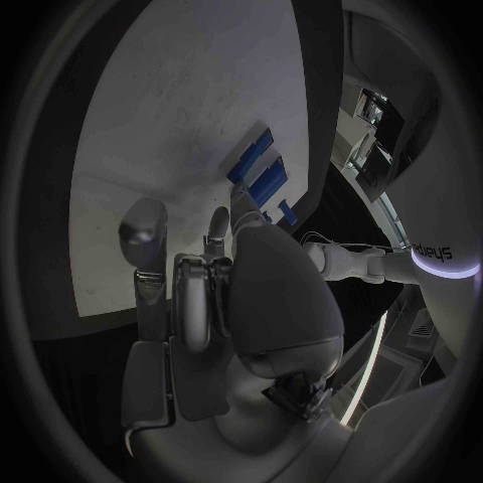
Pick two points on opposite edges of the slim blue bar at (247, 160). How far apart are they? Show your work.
Real size ≈ 5.4 cm
Edge pixels: (231, 180), (270, 133)
Size in the image = sqrt((270 - 231)^2 + (180 - 133)^2) = 61 px
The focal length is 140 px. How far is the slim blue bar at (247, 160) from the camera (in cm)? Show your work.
Depth = focal length * real size / size in the image = 140 * 5.4 / 61 = 12.4 cm
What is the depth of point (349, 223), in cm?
103.3
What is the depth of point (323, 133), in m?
0.183
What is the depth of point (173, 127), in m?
0.074
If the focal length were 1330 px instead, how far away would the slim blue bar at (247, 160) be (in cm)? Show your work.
Depth = focal length * real size / size in the image = 1330 * 5.4 / 61 = 117.7 cm
